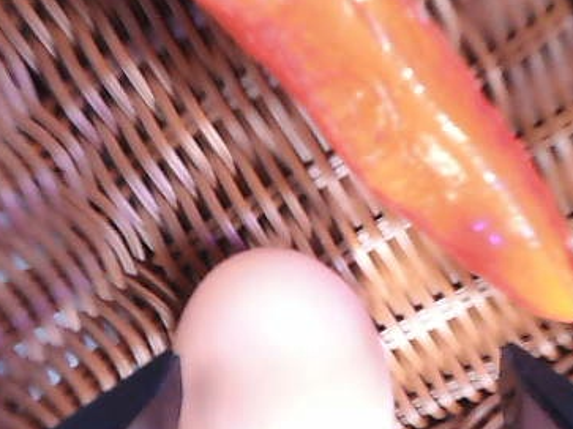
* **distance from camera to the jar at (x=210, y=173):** Not visible
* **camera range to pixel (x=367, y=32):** 5.1in
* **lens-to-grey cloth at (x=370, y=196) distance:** Not in frame
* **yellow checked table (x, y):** Can't see any yellow checked table
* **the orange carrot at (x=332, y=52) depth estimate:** 5.1in
